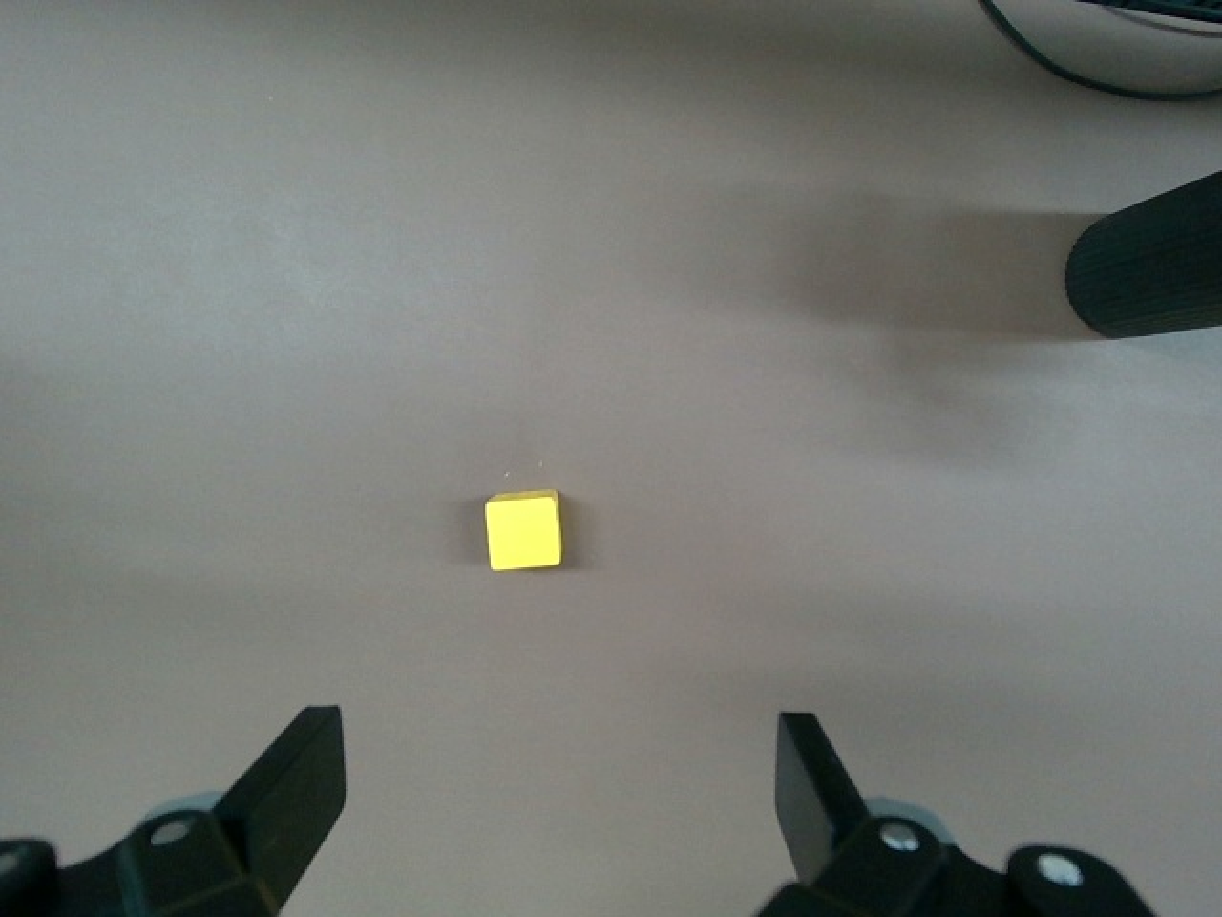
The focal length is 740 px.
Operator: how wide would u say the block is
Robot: 54 mm
